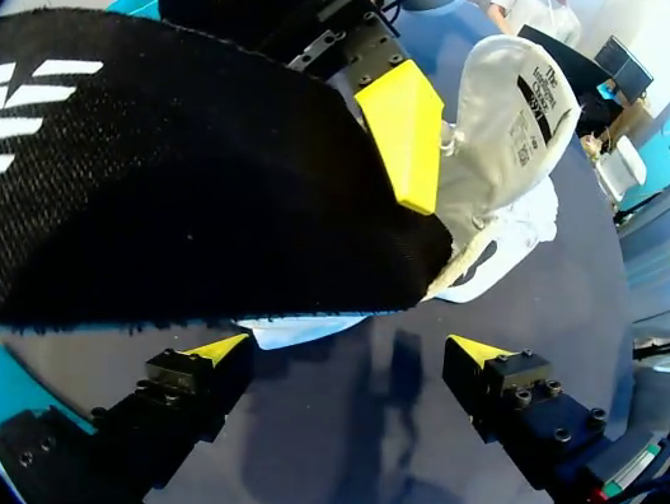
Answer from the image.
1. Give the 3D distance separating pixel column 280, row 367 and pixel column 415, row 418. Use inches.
Looks like 4.2 in.
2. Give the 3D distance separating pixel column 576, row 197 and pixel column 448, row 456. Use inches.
Looks like 13.5 in.
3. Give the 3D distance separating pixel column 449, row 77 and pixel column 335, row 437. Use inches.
Looks like 17.4 in.
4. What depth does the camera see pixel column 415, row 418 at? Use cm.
I'd say 16.8 cm.
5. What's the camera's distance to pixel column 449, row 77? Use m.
It's about 0.301 m away.
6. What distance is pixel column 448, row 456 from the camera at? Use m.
0.155 m from the camera.
